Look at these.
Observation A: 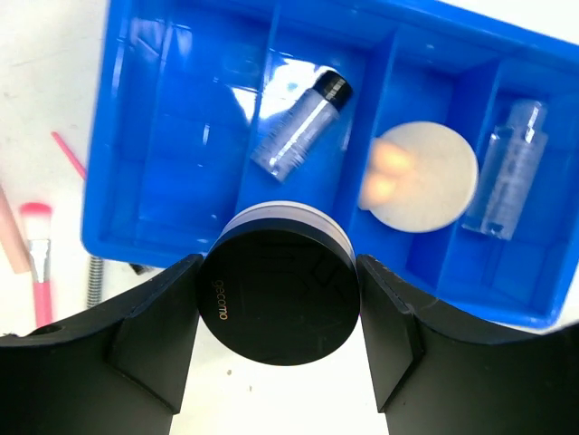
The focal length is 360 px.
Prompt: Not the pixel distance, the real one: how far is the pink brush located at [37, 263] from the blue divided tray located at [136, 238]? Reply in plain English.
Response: As the crow flies, the pink brush located at [37, 263] to the blue divided tray located at [136, 238] is 4.8 inches.

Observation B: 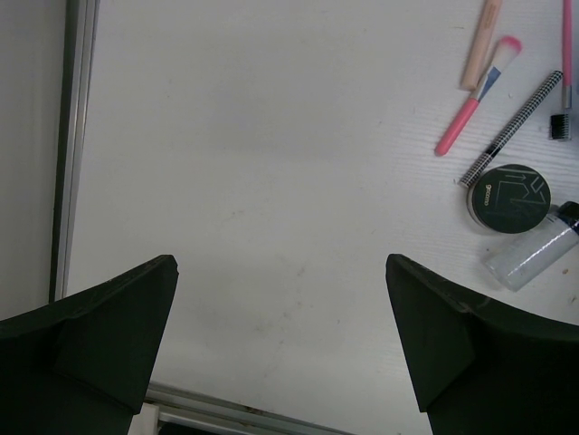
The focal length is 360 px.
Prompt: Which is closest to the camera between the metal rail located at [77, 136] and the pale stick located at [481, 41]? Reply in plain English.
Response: Measured from the camera, the closer of the metal rail located at [77, 136] and the pale stick located at [481, 41] is the pale stick.

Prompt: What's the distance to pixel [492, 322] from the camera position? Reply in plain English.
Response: The distance from the camera to pixel [492, 322] is 3.0 inches.

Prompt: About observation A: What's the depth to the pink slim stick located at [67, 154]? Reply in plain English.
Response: The pink slim stick located at [67, 154] lies at roughly 11.1 inches from the camera.

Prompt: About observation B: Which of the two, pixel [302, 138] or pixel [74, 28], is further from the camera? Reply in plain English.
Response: Between pixel [74, 28] and pixel [302, 138], the one that lies farther from the camera is pixel [74, 28].

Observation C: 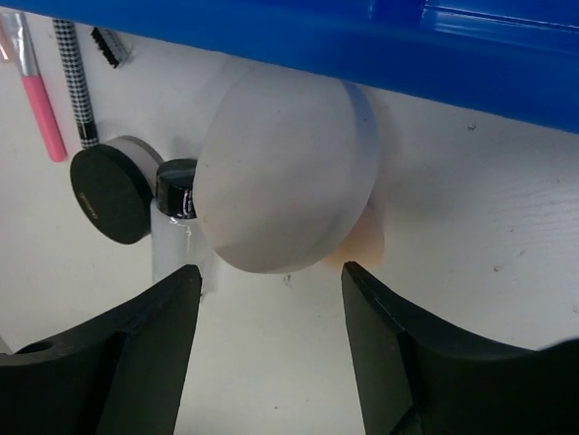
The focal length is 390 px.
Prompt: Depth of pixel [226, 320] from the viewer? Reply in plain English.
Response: Looking through the camera, pixel [226, 320] is about 10.8 inches away.

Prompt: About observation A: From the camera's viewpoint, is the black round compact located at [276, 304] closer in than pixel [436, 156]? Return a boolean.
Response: true

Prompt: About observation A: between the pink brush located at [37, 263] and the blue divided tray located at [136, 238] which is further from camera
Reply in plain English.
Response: Of the pink brush located at [37, 263] and the blue divided tray located at [136, 238], the one farther from the camera is the pink brush.

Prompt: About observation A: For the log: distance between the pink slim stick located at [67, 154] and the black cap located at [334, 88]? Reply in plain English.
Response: The segment joining the pink slim stick located at [67, 154] and the black cap located at [334, 88] has a length of 8.5 inches.

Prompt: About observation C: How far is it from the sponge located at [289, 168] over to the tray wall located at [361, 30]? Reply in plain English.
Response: The sponge located at [289, 168] and the tray wall located at [361, 30] sit about 2.9 inches from each other.

